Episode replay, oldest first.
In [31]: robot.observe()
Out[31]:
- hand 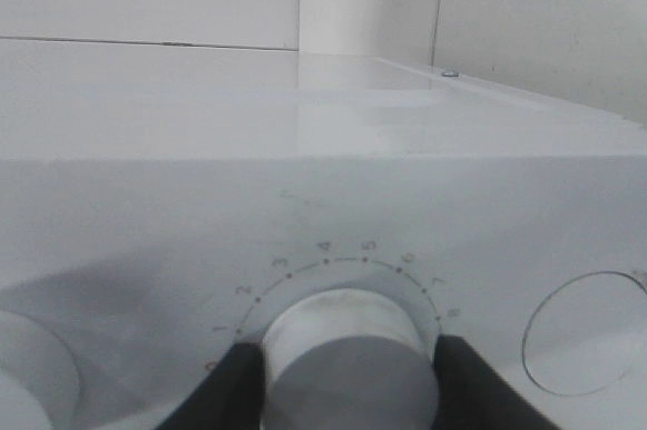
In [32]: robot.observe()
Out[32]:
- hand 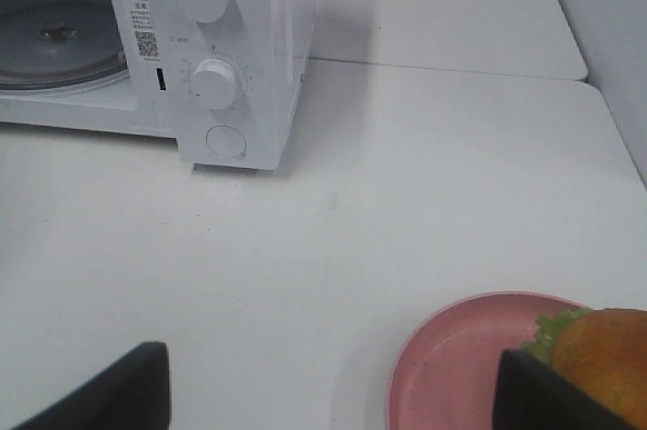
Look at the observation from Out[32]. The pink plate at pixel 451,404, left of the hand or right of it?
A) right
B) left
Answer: A
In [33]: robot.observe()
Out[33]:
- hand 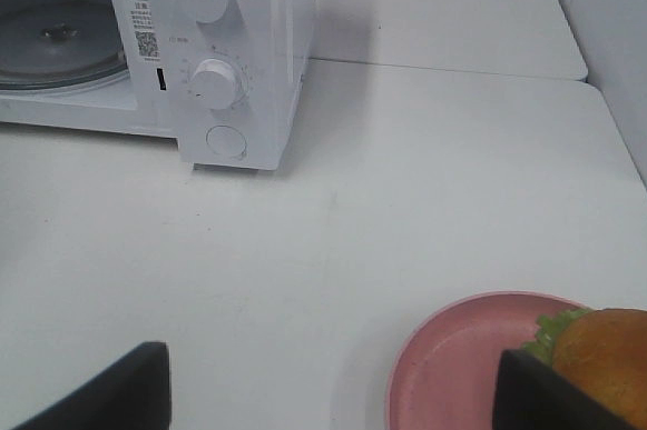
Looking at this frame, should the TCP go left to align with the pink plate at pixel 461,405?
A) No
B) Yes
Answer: A
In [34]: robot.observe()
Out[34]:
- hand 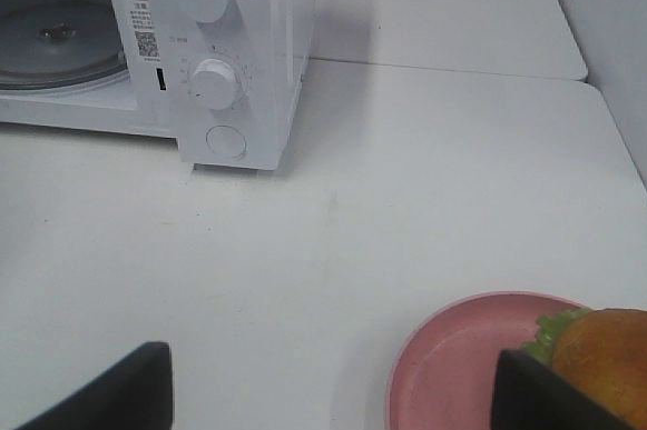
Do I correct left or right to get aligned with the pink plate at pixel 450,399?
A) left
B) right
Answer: B
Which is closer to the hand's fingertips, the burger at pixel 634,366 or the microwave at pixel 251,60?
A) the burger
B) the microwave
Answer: A
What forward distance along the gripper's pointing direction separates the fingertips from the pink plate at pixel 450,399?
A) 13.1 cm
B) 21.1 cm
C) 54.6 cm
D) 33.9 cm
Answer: B
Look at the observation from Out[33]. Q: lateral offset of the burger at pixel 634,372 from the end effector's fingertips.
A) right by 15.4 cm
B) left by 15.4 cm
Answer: A
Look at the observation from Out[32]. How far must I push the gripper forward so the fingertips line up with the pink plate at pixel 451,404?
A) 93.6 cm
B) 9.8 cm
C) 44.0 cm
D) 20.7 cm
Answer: D
